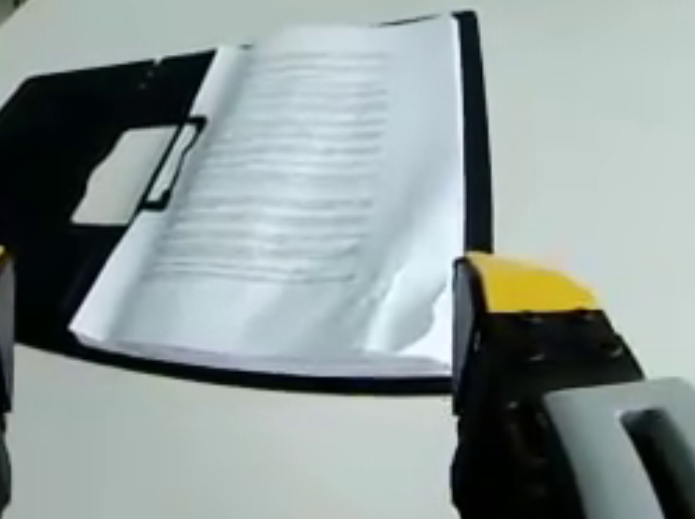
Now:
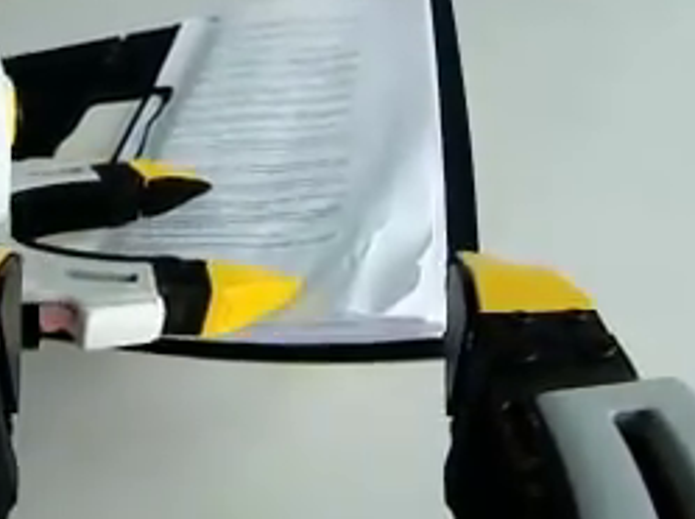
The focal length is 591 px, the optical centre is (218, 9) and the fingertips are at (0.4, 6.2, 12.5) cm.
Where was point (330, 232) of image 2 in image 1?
[352, 272]
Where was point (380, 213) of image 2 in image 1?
[401, 255]
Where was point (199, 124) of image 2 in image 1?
[230, 155]
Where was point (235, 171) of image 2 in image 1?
[263, 205]
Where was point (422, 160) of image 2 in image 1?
[444, 202]
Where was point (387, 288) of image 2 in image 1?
[403, 329]
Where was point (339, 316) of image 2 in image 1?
[357, 353]
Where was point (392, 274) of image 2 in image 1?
[408, 317]
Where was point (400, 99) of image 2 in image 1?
[425, 138]
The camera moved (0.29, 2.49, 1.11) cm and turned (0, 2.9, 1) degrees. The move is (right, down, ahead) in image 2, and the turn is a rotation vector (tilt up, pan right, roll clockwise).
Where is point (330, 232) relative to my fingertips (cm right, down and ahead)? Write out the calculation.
Match in image 1: (352, 272)
Lens distortion: too large to triangulate
Estimated depth: about 27.0 cm
Right of the camera: about 5.5 cm
Down from the camera: about 10.9 cm
From the fingertips = (right, down, depth) - fingertips = (5.5, 10.9, 27.0) - (0.4, 6.2, 12.5) = (5.1, 4.7, 14.5) cm
Between the fingers? no
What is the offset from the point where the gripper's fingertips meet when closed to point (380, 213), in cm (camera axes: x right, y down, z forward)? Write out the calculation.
Match in image 1: (401, 255)
Lens distortion: too large to triangulate
Estimated depth: about 26.7 cm
Right of the camera: about 7.9 cm
Down from the camera: about 9.9 cm
From the fingertips = (right, down, depth) - fingertips = (7.9, 9.9, 26.7) - (0.4, 6.2, 12.5) = (7.5, 3.7, 14.2) cm
Between the fingers? no
